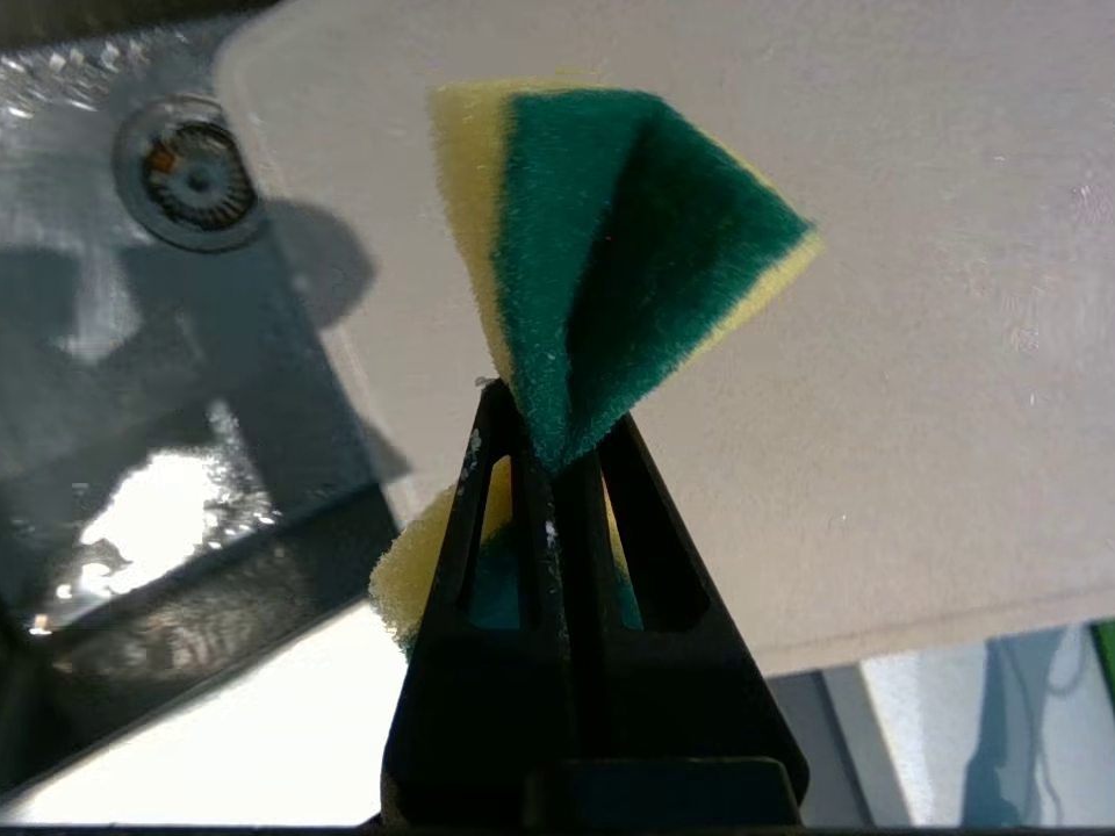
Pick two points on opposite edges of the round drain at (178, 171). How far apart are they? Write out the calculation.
Actual size ≈ 11.7 cm
Endpoints: (153, 105), (209, 251)
Size in pixels = √((209 − 153)² + (251 − 105)²) = 156 px
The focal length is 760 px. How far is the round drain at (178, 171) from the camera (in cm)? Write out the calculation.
Depth = focal length × actual size ÷ size in pixels = 760 × 11.7 ÷ 156 = 57.0 cm
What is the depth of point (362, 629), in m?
0.382
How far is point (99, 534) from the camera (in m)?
0.525
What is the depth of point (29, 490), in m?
0.508
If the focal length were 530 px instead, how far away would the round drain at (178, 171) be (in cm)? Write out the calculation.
Depth = focal length × actual size ÷ size in pixels = 530 × 11.7 ÷ 156 = 39.8 cm
